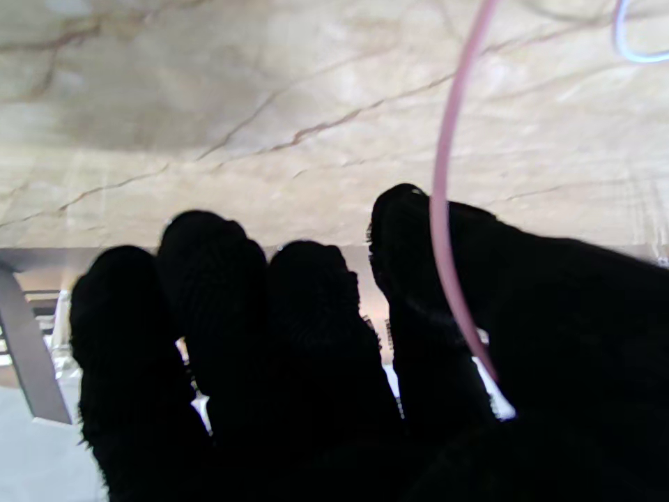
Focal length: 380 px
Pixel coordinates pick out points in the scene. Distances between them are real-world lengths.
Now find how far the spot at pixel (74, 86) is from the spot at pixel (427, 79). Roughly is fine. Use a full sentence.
Between the spot at pixel (427, 79) and the spot at pixel (74, 86), the distance is 13 cm.
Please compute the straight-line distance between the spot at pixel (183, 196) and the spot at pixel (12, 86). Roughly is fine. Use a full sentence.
The spot at pixel (183, 196) and the spot at pixel (12, 86) are 11 cm apart.
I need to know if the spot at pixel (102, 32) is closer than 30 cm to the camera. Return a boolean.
true
